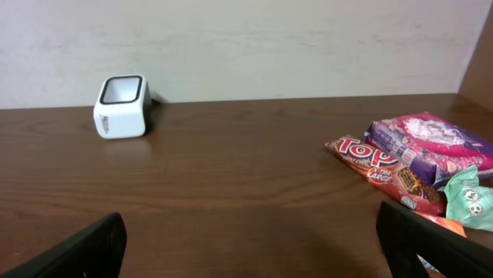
The forward distance from the fingertips along the gripper's pointing direction to the crinkled mint-green wipes pack is 148 mm.
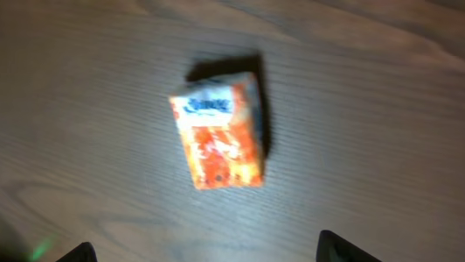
The forward distance from the fingertips along the gripper's pointing direction to the small orange tissue packet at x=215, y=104 is 95 mm.
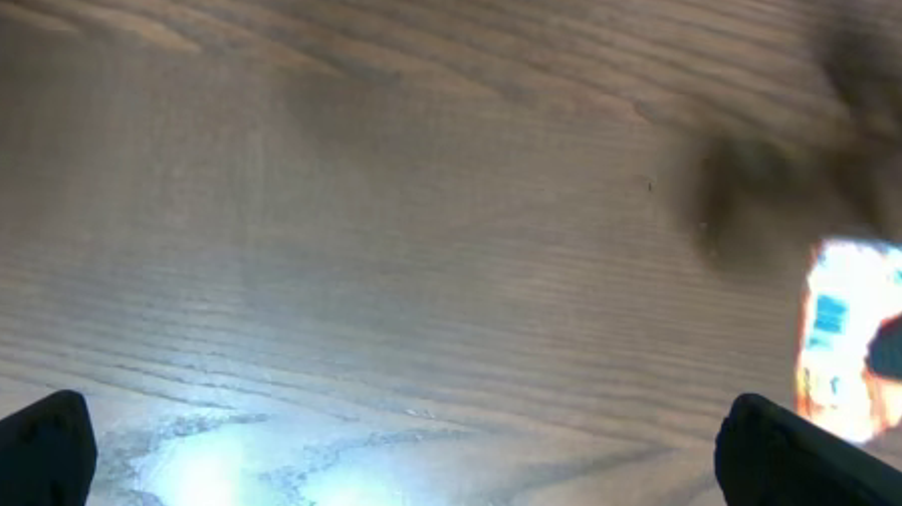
The forward distance from the fingertips along the gripper's pointing direction to the small orange tissue packet is 149 mm.
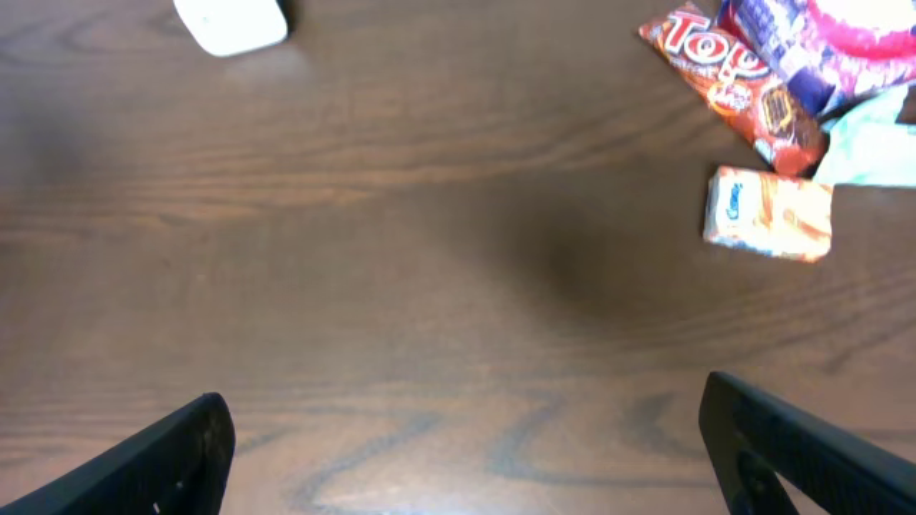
The forward distance from the fingertips along the gripper's pointing direction to the small orange tissue packet is 226 mm.
